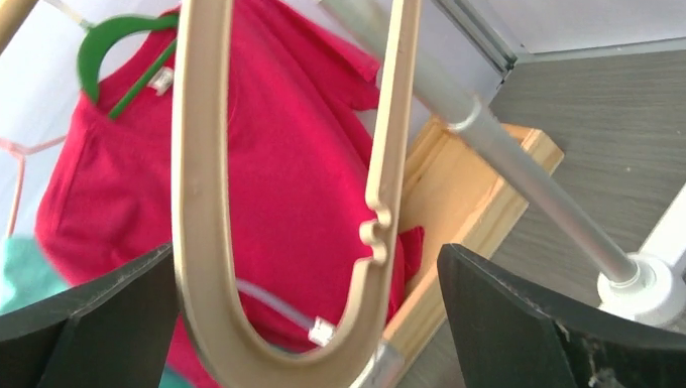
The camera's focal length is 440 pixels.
Which is further into the scene, the point at (451, 107) or the point at (77, 379)? The point at (451, 107) is deeper.
Does the point at (475, 87) fall at a range of less than 1 meter from the camera? (yes/no) Yes.
am i right that the point at (261, 14) is further from camera than the point at (539, 324)
(yes/no) Yes.
So how far away from us is the point at (191, 377) in this picture? (Unit: m) Around 0.40 meters.
